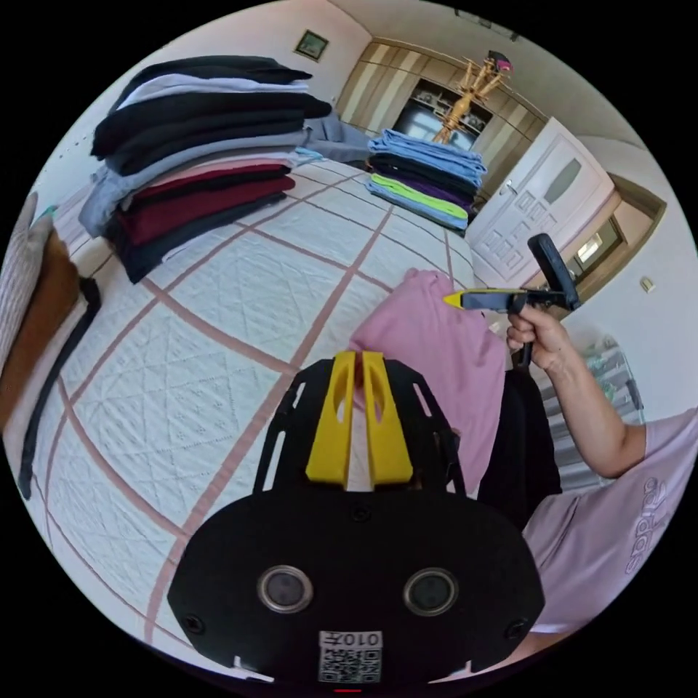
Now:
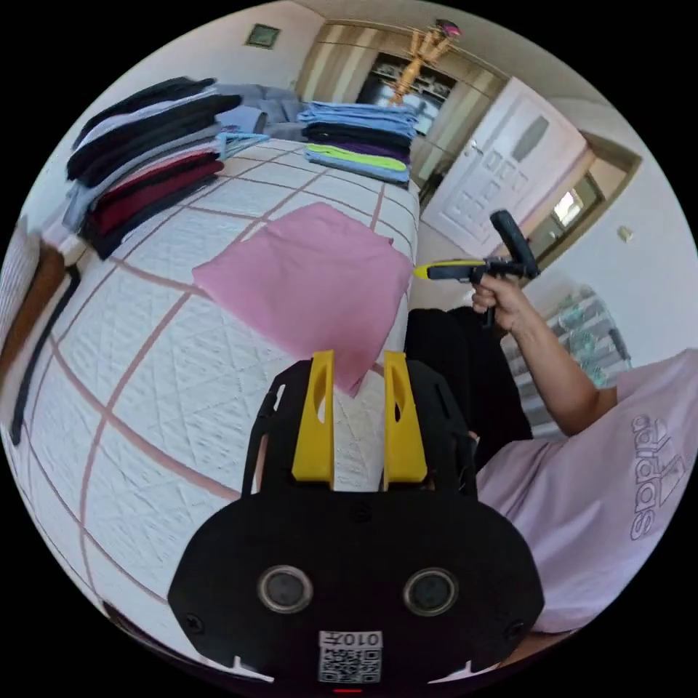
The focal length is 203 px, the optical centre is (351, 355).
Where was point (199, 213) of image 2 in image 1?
[270, 243]
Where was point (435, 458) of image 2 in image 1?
on the gripper
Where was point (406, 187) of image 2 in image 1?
[462, 235]
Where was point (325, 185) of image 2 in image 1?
[397, 227]
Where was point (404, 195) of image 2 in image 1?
[463, 245]
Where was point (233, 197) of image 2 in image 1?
[307, 228]
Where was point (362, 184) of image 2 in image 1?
[427, 229]
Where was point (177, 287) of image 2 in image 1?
[266, 361]
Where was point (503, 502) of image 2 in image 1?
[541, 553]
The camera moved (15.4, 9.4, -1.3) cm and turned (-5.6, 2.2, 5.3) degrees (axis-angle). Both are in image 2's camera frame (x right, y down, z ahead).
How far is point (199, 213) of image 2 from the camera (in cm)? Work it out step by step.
Same point in image 1: (270, 243)
Lens distortion: too large to triangulate
Estimated depth: about 29.4 cm
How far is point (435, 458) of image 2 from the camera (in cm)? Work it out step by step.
Same point in image 1: it moves with the camera, so can't triangulate
Estimated depth: about 6.5 cm
